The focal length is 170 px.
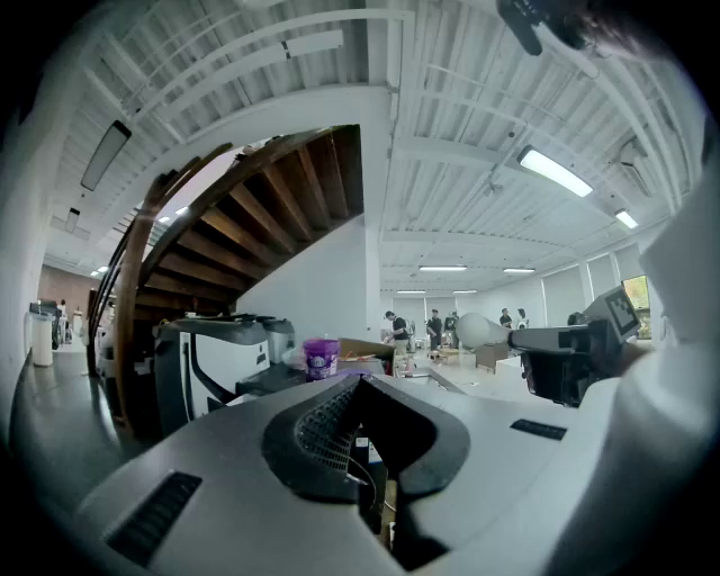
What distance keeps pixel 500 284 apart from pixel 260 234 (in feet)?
20.302

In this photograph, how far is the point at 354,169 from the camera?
146.1 centimetres

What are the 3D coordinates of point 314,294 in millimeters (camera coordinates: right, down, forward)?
(-522, 52, 2007)

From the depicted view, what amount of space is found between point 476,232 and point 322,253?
8.948ft

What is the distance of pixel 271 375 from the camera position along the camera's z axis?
2.257 ft

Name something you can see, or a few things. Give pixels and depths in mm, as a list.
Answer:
- tub (323,359): 660 mm

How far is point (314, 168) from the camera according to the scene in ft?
4.216

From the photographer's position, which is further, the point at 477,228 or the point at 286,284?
the point at 477,228

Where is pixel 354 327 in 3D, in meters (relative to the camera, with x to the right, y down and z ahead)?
(-0.035, 0.447, 1.966)

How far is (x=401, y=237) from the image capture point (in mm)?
2770

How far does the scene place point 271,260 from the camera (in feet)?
6.294

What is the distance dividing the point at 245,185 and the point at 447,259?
13.151ft

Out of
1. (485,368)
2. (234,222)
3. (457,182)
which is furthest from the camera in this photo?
(485,368)

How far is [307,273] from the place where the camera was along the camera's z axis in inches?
80.30

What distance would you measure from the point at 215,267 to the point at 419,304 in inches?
187.57

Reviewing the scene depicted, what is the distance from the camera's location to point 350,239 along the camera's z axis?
6.932 feet

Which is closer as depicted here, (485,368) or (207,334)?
(207,334)

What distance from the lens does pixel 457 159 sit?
111.7 centimetres
